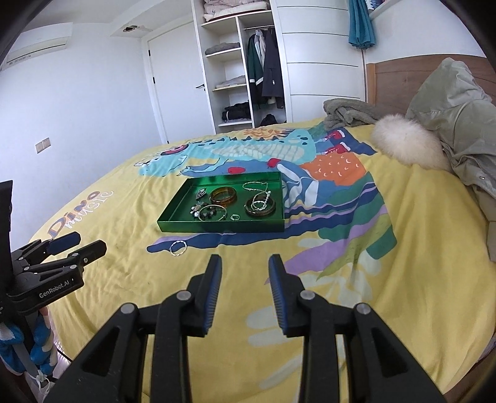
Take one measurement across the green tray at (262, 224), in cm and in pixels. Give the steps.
Physical size ≈ 31.1 cm
Edges: (167, 205), (282, 201)
Size in the image = sqrt((282 - 167)^2 + (205 - 201)^2) = 115 px
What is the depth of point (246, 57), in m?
1.341
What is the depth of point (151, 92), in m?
2.124
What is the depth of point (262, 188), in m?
0.542
